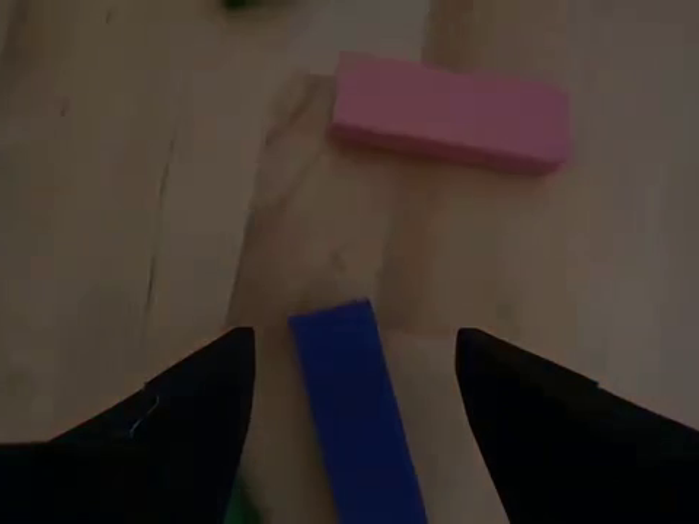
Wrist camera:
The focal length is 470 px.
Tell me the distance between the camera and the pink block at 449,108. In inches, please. Approx. 6.0 in
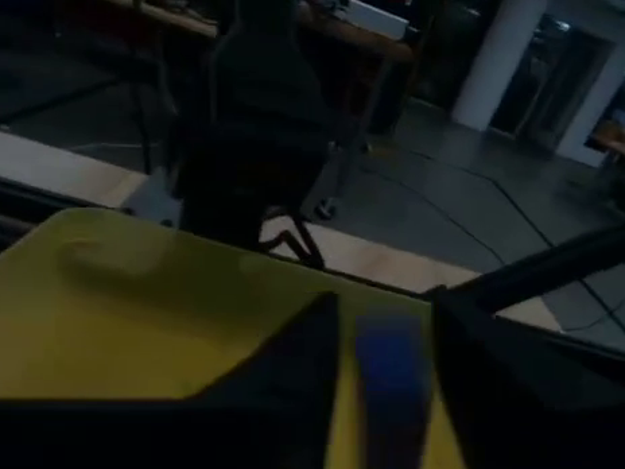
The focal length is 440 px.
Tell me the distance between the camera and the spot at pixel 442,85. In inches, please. Approx. 196.6 in
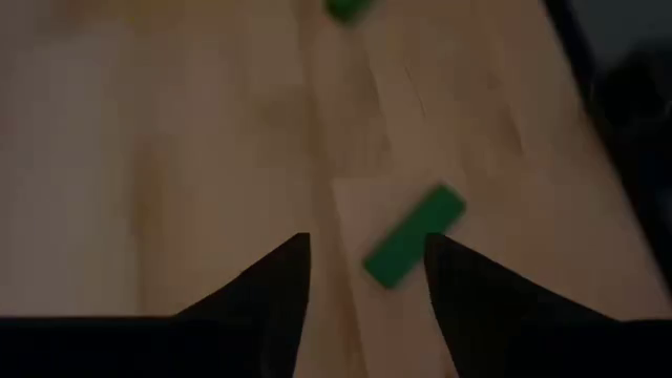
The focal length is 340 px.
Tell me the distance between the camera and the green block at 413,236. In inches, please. Approx. 8.4 in
